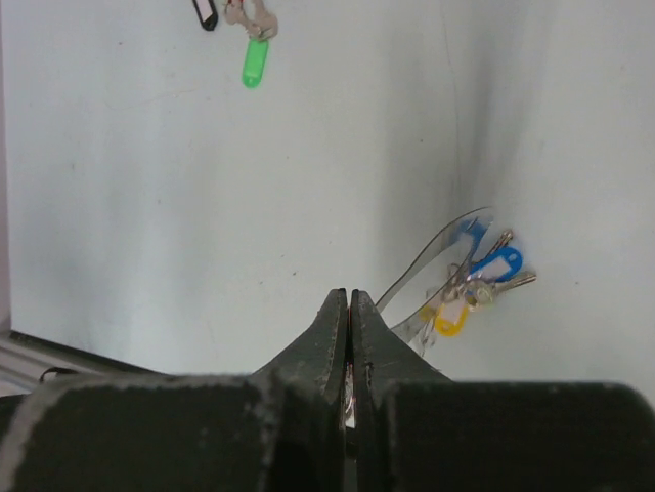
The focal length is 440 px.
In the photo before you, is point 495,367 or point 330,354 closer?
point 330,354

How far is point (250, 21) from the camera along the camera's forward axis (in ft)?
1.37

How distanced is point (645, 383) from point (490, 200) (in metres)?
0.15

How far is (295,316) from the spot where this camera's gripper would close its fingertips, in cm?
26.7

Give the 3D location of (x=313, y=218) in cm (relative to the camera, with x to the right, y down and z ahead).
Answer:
(-1.2, -2.4, 39.2)

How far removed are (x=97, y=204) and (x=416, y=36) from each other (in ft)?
1.42

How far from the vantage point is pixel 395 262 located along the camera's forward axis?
35.3 cm

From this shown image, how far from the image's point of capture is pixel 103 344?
0.57 m

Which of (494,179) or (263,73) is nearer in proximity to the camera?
(494,179)

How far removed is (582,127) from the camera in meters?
0.28

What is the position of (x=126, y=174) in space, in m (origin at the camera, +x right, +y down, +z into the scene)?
(-0.235, -0.083, 0.527)

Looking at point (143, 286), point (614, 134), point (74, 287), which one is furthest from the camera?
point (74, 287)

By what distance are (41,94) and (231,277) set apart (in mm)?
408

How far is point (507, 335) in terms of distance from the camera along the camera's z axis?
0.31 metres

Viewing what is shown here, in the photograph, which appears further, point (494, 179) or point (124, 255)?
point (124, 255)

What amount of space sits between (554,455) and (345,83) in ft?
1.22

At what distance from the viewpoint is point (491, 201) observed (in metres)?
0.31

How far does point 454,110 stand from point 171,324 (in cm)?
37.3

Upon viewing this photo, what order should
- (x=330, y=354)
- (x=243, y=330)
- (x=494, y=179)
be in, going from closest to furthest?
(x=330, y=354)
(x=494, y=179)
(x=243, y=330)

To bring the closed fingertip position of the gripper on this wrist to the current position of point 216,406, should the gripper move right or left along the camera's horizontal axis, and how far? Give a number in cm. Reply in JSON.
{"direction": "left", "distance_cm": 1.6}

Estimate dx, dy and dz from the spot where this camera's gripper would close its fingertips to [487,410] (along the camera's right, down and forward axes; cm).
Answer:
(0.4, -0.5, -11.7)

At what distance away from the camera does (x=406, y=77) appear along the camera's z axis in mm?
340

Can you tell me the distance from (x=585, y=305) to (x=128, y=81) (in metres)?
0.52

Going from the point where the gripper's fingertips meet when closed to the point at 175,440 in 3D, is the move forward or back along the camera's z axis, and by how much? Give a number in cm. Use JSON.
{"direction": "back", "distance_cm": 11.7}

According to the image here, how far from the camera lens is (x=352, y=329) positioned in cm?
10.7

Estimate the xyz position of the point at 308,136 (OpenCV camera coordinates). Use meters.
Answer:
(-0.016, -0.096, 0.391)

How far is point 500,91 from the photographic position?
0.997ft
